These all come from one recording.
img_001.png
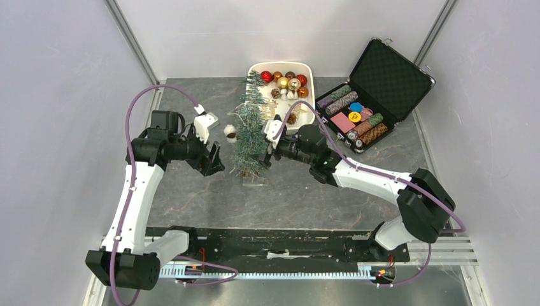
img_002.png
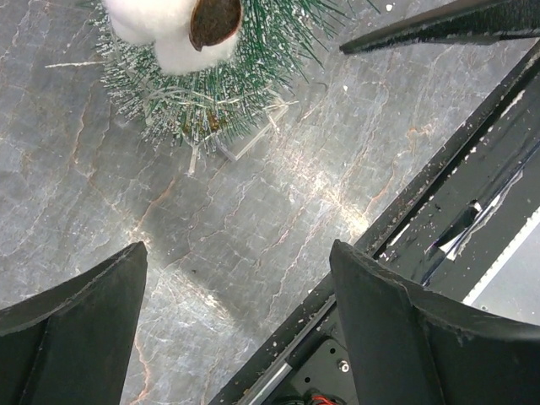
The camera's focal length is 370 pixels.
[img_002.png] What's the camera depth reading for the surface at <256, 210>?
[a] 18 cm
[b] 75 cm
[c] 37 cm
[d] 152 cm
c
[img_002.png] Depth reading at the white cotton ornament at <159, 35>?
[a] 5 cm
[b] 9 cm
b
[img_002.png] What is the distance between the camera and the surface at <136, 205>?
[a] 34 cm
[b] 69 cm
a
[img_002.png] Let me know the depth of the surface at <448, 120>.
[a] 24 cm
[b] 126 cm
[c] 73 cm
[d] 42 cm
d
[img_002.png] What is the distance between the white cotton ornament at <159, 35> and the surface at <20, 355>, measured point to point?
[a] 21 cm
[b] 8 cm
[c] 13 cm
b
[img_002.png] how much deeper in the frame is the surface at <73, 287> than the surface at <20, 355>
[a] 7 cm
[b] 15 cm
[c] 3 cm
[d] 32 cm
c
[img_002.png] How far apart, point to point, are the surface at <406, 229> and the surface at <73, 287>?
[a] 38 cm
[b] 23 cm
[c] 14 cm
a
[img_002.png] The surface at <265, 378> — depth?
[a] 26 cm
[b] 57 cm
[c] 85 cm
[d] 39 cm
d
